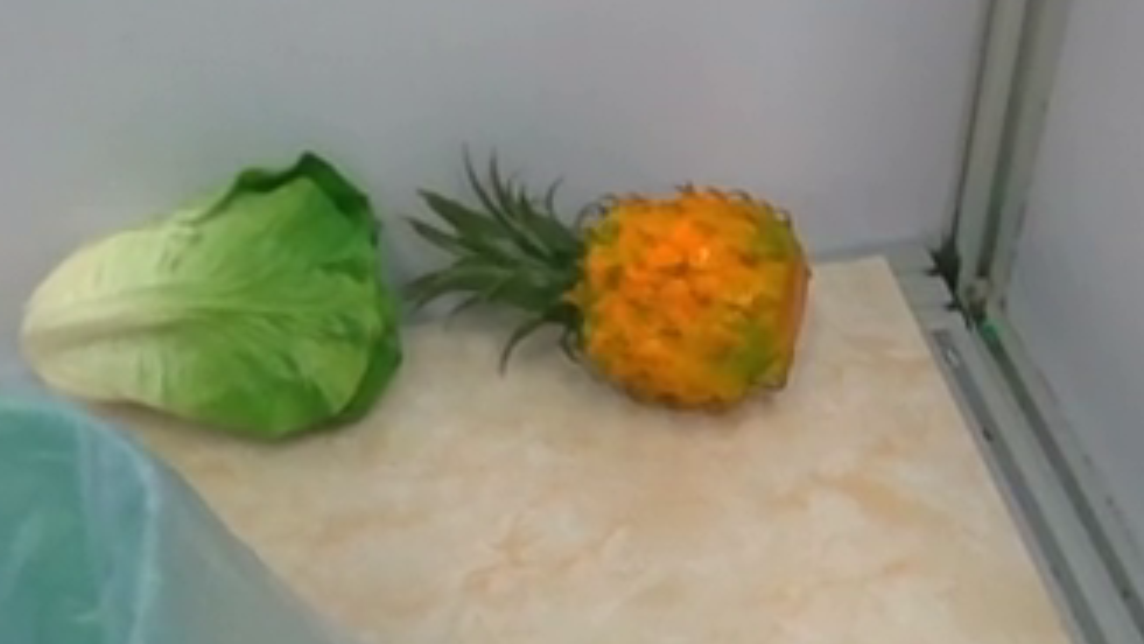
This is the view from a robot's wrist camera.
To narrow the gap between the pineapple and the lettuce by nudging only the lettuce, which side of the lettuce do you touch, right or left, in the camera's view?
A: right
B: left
B
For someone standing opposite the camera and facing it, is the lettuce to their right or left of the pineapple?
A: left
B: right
B
